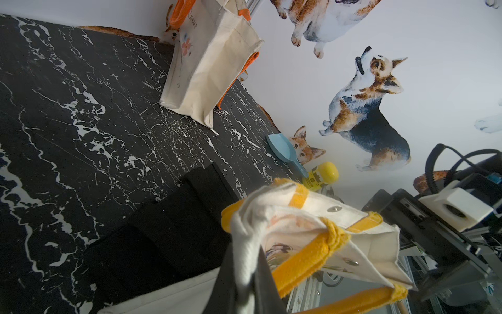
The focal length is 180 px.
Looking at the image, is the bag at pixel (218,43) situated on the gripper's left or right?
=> left
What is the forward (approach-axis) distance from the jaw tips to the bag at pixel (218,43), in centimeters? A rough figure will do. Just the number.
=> 35
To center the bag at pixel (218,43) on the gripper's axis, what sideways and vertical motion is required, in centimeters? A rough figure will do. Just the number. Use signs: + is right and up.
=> -5, 11
